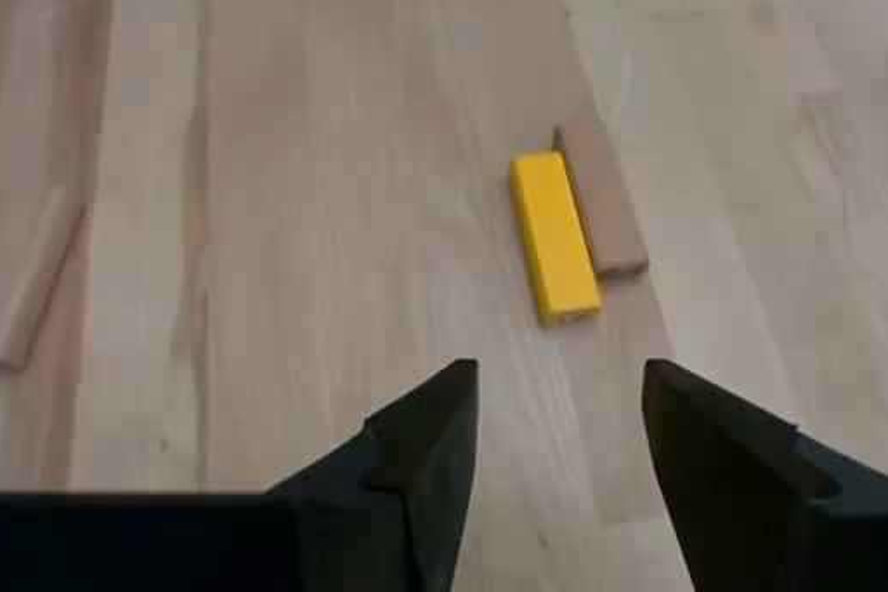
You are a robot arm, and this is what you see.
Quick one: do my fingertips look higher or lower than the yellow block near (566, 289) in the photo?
lower
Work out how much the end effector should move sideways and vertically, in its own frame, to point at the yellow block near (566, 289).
right by 0.4 inches / down by 1.1 inches
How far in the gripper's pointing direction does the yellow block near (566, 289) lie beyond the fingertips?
4.6 inches
